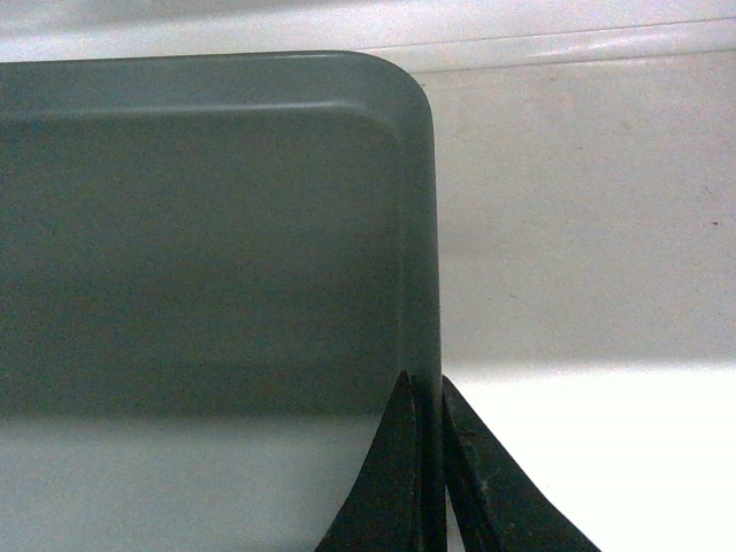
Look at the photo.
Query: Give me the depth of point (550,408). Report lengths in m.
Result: approx. 0.18 m
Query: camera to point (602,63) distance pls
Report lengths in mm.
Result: approx. 297 mm
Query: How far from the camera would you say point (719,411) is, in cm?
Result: approx. 17 cm
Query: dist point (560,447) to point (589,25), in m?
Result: approx. 0.26 m
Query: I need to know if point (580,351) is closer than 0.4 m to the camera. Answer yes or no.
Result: yes
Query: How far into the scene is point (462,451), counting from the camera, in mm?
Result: approx. 75 mm
